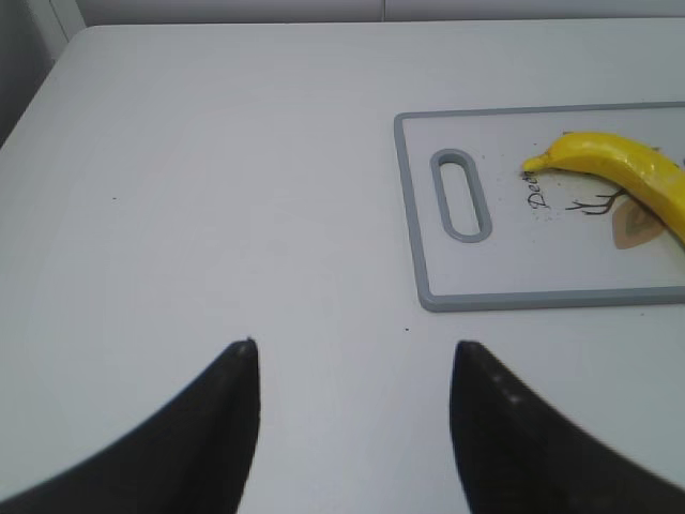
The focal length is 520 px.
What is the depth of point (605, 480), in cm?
6.8
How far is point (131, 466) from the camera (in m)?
0.071
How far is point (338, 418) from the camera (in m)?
0.339
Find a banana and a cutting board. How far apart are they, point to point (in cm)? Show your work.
Banana: pixel (619, 160), depth ≈ 43.8 cm
Cutting board: pixel (554, 238), depth ≈ 42.2 cm
Difference across the image ≈ 8.7 cm
Depth difference = 43.8 - 42.2 = 1.6 cm
Straight-line distance = √(difference across the image² + depth difference²) = √(8.7² + 1.6²) = 8.8 cm
